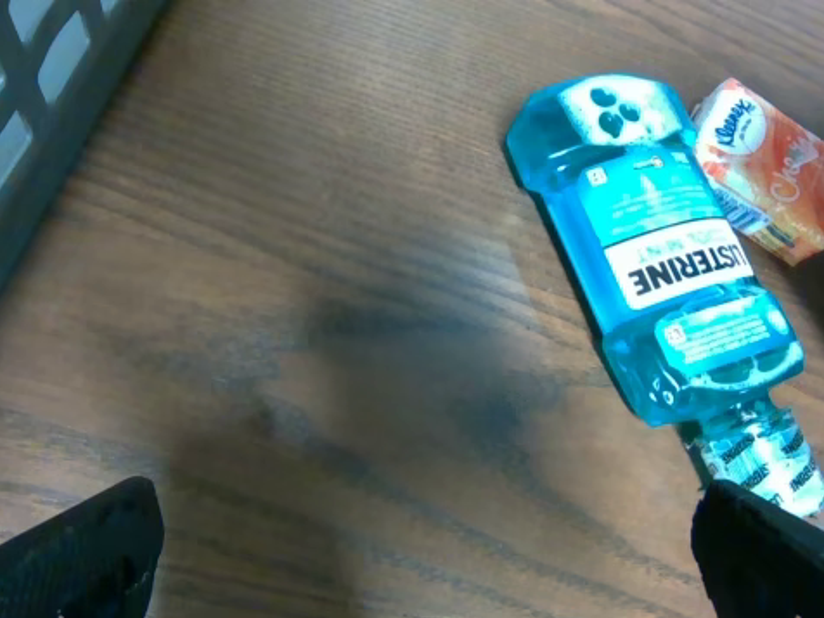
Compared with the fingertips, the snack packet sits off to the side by 5.9 in to the right.
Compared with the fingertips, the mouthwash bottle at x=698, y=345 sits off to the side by 3.6 in to the right.
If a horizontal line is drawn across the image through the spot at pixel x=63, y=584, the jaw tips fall above it.
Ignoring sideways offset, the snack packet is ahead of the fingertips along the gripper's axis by 6.6 in.
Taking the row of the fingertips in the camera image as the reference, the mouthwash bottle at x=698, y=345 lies above it.
